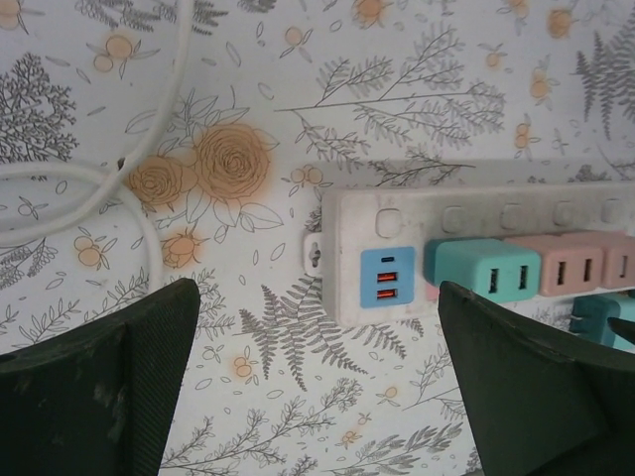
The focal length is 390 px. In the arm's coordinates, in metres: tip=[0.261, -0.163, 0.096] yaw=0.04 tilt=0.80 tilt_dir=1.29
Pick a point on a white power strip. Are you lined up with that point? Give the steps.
White power strip: pixel (369, 218)
Going straight down, the gripper lands at: (274, 254)
Gap right in the picture ≈ 0.047 m
Gap up in the picture ≈ 0.022 m
Picture right, in the arm's axes = (cos(yaw), sin(yaw)) = (cos(0.04), sin(0.04)) = (0.999, 0.040)
Picture up, in the arm's axes = (-sin(yaw), cos(yaw)) = (-0.040, 0.999)
Move = gap right × picture right + gap up × picture up = 0.047 × (0.999, 0.040) + 0.022 × (-0.040, 0.999) = (0.046, 0.024) m
Goal = tip + move = (0.261, -0.163) + (0.046, 0.024) = (0.307, -0.139) m
Length of the move = √(0.046² + 0.024²) = 0.052 m
Lined up (within 0.02 m)? 0.052 ≥ 0.02, so no
